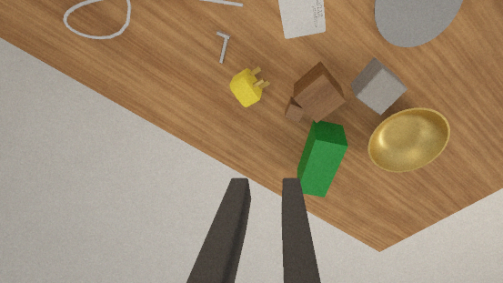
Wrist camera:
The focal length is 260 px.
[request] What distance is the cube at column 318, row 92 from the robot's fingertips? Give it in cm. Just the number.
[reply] 26.0
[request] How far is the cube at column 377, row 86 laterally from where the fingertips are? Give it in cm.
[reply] 12.0 to the right
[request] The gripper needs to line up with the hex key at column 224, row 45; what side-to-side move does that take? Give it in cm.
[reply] 8.0 to the left
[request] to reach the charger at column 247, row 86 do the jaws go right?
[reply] No.
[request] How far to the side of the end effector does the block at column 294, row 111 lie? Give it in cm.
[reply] 1.4 to the right
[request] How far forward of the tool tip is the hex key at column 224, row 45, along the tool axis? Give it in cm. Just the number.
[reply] 29.1
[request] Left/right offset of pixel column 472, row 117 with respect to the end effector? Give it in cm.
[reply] 29.6 to the right
